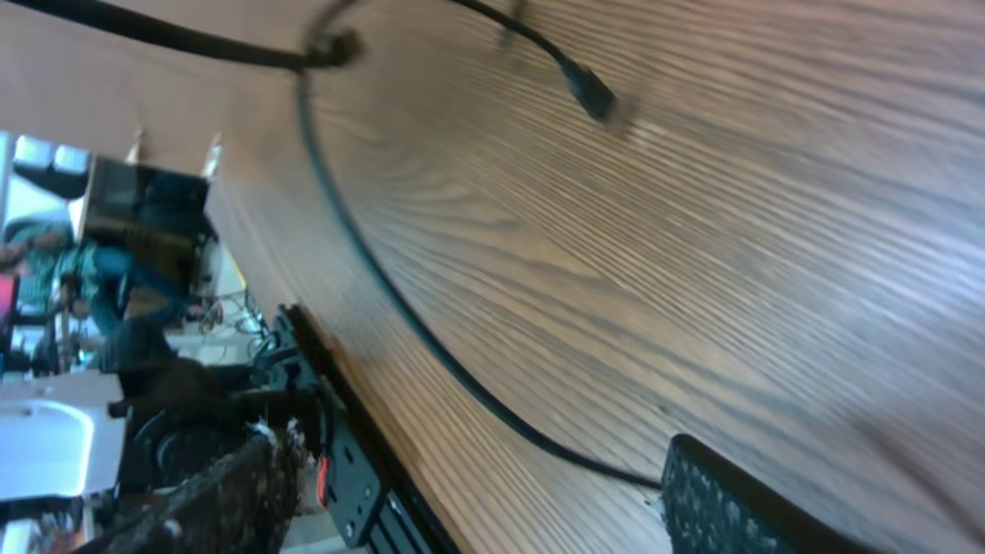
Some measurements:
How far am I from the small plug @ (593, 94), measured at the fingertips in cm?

~23.3 centimetres

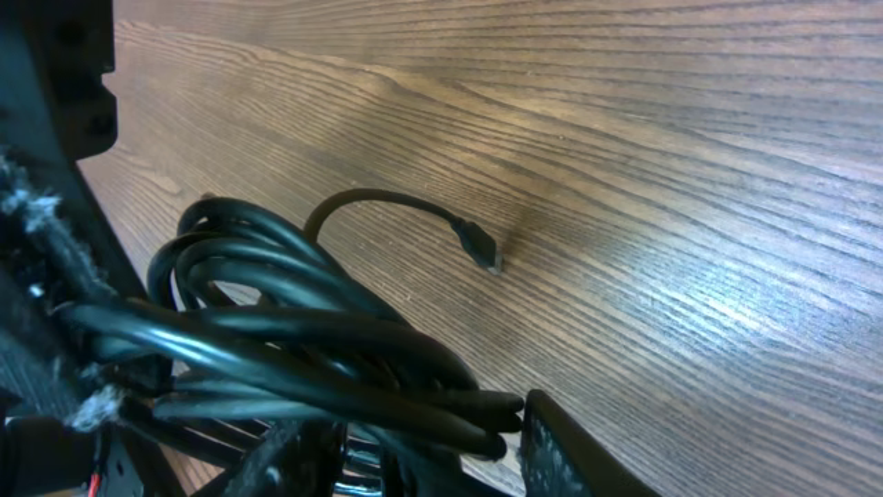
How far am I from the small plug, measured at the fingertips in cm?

~14.9 centimetres

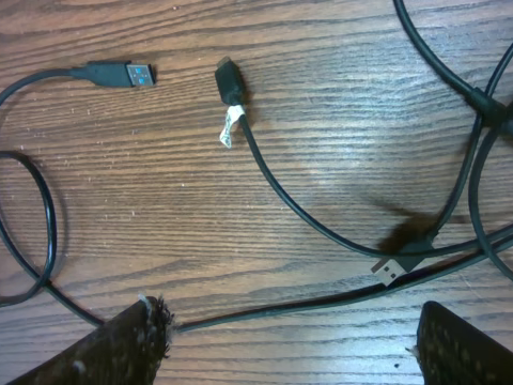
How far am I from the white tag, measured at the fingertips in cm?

~11.2 centimetres

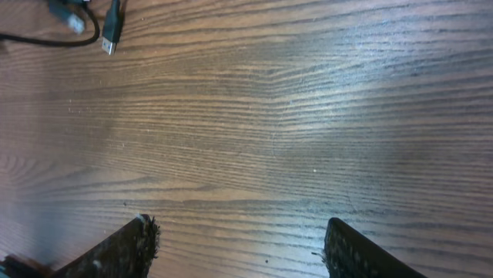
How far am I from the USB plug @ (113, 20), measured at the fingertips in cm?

~22.7 centimetres

